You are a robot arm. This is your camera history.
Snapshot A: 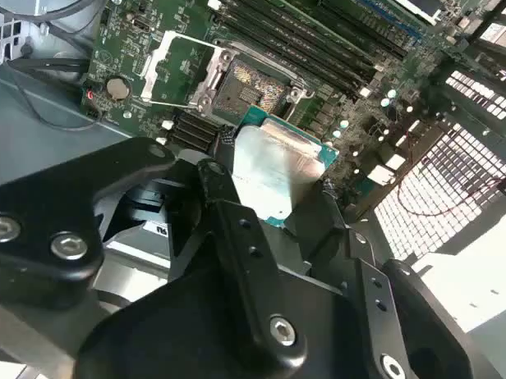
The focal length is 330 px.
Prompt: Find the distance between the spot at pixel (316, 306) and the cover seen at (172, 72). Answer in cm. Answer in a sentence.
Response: My estimate is 27.0cm.

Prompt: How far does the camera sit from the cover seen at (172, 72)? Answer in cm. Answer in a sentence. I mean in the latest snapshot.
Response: It's roughly 29.6cm from the lens.

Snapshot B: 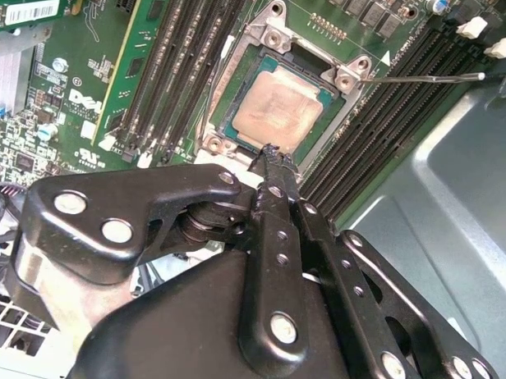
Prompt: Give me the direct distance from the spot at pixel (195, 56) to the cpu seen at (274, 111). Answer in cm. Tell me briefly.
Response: Straight line: 5.3cm.

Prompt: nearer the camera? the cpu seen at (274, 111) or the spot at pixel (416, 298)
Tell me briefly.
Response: Should be the spot at pixel (416, 298).

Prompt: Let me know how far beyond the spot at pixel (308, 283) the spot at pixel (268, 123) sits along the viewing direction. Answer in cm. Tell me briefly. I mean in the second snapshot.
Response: About 10.3cm further away.

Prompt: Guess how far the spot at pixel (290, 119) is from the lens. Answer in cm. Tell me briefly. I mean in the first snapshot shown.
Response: Estimated at 32.2cm.

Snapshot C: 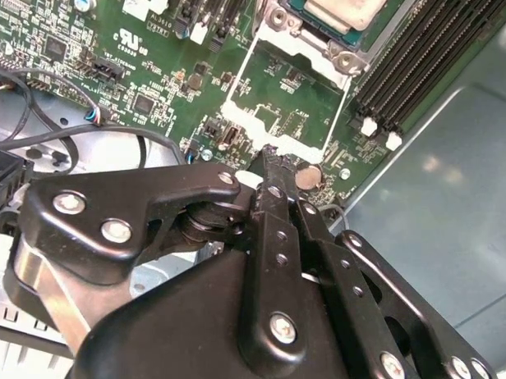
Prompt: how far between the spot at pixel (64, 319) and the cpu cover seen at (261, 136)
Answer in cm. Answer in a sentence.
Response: It comes to 12.8cm.

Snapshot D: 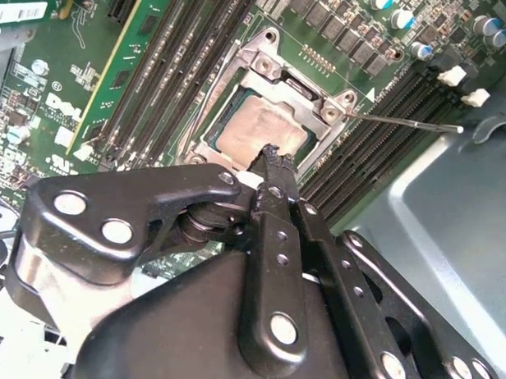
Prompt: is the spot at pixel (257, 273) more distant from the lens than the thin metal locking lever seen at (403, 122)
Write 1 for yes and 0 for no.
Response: 0

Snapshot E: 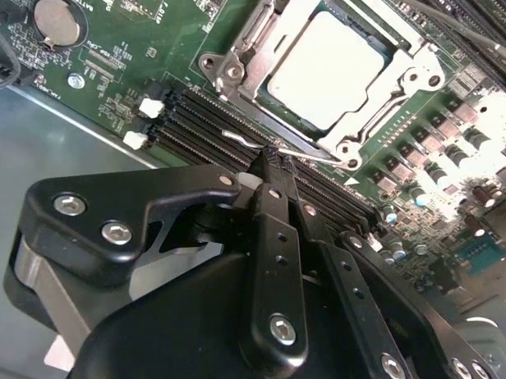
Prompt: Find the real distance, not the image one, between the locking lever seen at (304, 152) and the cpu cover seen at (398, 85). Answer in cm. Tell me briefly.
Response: Just about 5.7cm.

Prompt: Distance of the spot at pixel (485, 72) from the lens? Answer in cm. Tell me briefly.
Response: Depth: 15.3cm.

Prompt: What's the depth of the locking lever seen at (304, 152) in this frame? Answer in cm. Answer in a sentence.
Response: It's 18.1cm away.

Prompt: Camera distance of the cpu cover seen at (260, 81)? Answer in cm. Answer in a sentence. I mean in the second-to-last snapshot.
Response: It's 17.3cm away.

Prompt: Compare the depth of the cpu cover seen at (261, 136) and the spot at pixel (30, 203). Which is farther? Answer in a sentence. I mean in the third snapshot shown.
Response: The cpu cover seen at (261, 136), it's more distant.

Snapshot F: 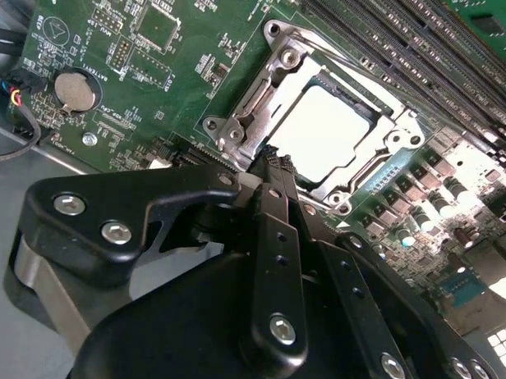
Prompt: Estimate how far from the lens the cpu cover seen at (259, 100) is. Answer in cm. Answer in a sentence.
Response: The camera is 16.1cm from the cpu cover seen at (259, 100).

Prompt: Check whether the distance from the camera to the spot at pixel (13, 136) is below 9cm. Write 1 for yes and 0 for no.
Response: 0

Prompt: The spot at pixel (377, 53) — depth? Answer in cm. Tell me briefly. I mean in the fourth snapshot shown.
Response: Roughly 16.9cm.

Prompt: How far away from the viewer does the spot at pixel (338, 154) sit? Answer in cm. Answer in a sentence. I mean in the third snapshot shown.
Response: The spot at pixel (338, 154) sits about 23.1cm away.

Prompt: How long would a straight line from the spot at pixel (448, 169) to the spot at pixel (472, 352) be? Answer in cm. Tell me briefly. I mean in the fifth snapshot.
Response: About 12.2cm.

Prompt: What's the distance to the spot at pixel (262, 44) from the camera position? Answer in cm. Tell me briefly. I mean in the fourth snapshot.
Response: 16.8cm or so.

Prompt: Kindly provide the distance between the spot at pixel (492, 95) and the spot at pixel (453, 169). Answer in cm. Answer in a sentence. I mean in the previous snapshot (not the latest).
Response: They're about 4.2cm apart.

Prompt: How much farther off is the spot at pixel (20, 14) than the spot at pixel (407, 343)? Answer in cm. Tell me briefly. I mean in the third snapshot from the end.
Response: About 2.8cm.

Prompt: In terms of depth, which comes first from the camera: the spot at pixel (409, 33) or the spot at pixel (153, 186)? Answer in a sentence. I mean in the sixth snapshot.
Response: That's the spot at pixel (153, 186).

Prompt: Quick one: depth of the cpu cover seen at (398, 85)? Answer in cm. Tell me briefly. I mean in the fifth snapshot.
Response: Estimated at 15.5cm.

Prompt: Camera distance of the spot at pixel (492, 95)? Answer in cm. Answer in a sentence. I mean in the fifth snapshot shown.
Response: It's about 16.0cm away.

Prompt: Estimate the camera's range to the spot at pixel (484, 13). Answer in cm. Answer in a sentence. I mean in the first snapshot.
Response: It's roughly 25.7cm from the lens.

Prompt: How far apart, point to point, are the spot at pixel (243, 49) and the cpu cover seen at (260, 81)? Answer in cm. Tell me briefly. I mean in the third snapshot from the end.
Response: Roughly 1.9cm in a straight line.

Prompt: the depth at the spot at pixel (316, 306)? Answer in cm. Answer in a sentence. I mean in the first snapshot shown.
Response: The camera is 8.1cm from the spot at pixel (316, 306).

